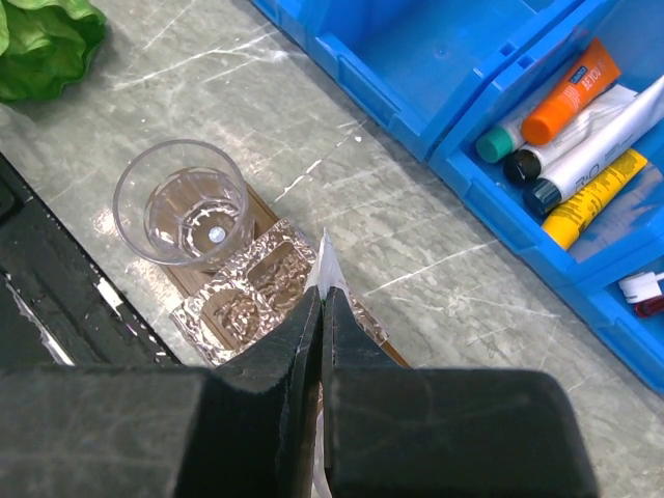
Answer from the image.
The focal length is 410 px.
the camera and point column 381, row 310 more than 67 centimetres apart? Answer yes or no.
no

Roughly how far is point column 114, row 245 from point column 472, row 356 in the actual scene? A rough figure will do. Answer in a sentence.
The direct distance between point column 114, row 245 and point column 472, row 356 works out to 33 centimetres.

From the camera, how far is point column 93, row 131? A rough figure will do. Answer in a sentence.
Point column 93, row 131 appears at a camera distance of 39 centimetres.

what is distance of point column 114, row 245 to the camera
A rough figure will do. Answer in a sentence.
The estimated depth of point column 114, row 245 from the camera is 37 centimetres.

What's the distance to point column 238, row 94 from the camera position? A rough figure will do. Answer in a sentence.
In camera coordinates, point column 238, row 94 has a depth of 40 centimetres.

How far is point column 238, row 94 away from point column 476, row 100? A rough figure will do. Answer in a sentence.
The actual distance between point column 238, row 94 and point column 476, row 100 is close to 23 centimetres.

